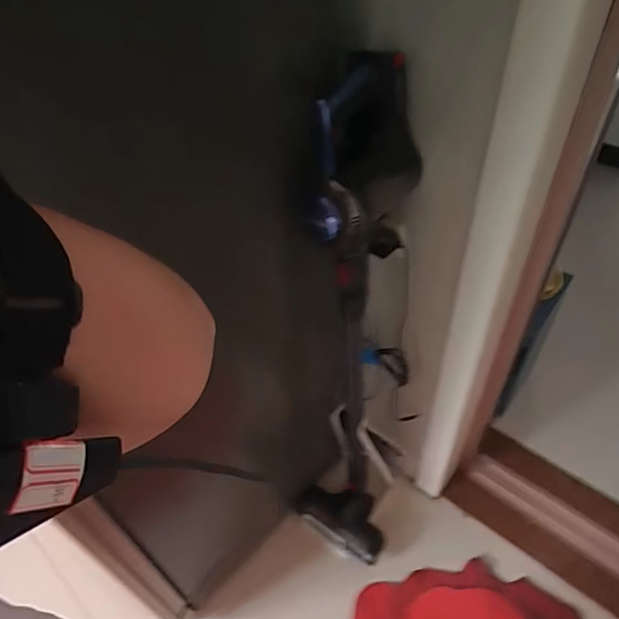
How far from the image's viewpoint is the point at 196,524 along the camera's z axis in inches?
44.83

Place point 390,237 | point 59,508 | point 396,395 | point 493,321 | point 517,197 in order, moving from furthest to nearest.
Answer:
point 396,395, point 493,321, point 390,237, point 517,197, point 59,508

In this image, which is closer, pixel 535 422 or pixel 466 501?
pixel 466 501

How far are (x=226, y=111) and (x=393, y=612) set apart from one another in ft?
3.83

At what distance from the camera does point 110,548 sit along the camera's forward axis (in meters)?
0.73

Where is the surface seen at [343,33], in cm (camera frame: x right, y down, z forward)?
(4.8, -38.9, 66.4)

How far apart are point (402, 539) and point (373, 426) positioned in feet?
1.01

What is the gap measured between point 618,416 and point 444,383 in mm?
889

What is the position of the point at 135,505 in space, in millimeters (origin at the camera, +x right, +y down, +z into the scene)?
(-389, 438, 1052)

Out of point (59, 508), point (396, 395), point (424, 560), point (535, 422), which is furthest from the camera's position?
point (535, 422)

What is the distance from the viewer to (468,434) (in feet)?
3.93

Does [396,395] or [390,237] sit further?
[396,395]

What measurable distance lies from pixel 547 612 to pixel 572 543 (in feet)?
0.63

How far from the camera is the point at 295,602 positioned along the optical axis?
115.6cm

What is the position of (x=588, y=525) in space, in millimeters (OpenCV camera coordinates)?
(755, 585, 1275)

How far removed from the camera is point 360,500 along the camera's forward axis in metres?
1.26

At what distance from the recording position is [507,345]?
997 millimetres

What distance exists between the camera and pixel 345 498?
1.27m

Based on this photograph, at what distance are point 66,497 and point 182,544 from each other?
1.12m

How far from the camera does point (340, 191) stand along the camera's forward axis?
2.070 feet

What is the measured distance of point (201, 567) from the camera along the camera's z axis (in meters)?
1.15

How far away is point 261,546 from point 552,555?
751 mm

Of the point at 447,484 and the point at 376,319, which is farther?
the point at 447,484
